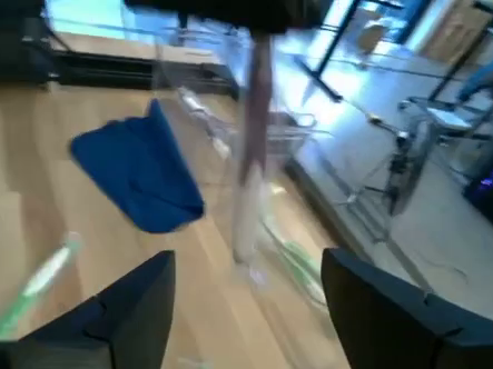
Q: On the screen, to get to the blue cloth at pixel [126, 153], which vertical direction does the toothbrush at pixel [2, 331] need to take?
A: Up.
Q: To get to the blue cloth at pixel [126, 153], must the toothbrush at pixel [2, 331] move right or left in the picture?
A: Right.
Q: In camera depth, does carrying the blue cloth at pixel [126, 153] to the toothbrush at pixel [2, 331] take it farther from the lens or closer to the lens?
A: Closer.
